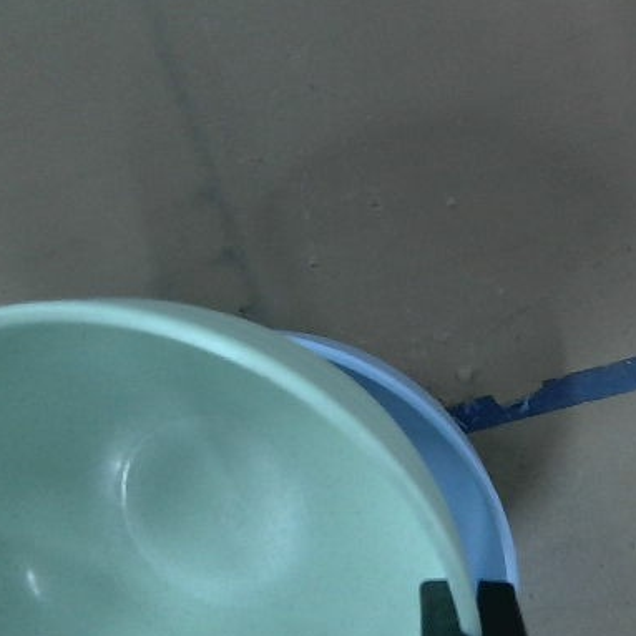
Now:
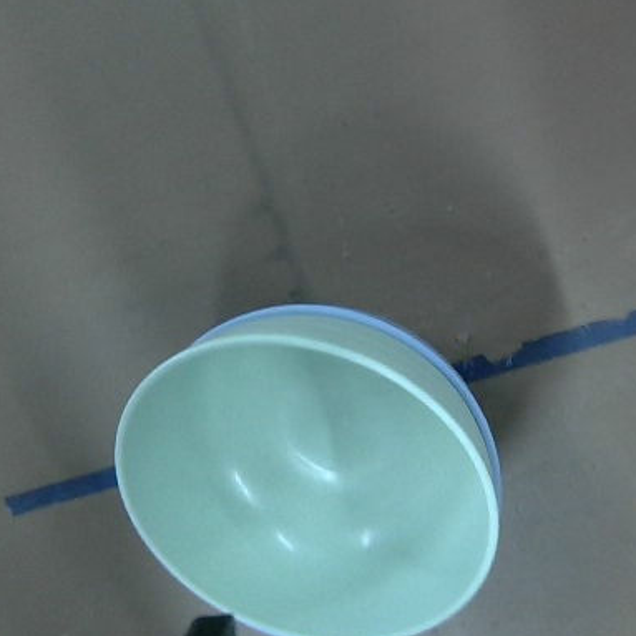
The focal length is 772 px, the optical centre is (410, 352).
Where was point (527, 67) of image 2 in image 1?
[559, 13]
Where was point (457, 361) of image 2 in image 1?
[456, 403]
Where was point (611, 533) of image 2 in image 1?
out of view
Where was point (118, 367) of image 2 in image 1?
hidden
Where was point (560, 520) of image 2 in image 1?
[585, 613]
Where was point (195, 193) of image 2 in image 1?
[116, 175]
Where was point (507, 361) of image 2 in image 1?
[522, 405]
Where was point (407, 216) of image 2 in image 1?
[394, 211]
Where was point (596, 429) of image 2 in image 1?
out of view
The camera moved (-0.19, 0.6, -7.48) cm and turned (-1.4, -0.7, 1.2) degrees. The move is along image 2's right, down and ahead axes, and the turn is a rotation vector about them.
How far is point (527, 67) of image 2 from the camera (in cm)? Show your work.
In image 1: (559, 13)
Lens distortion: small
With the camera's turn undone = (559, 13) rotated by (1.4, 0.7, -1.2) degrees = (563, -14)
Shift in y = -14 - 67 = -81 px
Pixels from centre = -14 - 352 = -366 px
Depth = (focal length * move down - pixels from centre * move ahead) / shift = (772 * 0.6 - (-366) * (-7.48)) / (-81) = (463.2 - 2737.68) / (-81) = -2274.48 / (-81) = 28.1 cm
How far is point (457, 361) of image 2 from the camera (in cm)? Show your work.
In image 1: (456, 403)
Lens distortion: small
With the camera's turn undone = (456, 403) rotated by (1.4, 0.7, -1.2) degrees = (466, 383)
Shift in y = 383 - 361 = 22 px
Pixels from centre = 383 - 352 = 31 px
Depth = (focal length * move down - pixels from centre * move ahead) / shift = (772 * 0.6 - 31 * (-7.48)) / 22 = (463.2 - (-231.88)) / 22 = 695.08 / 22 = 31.6 cm
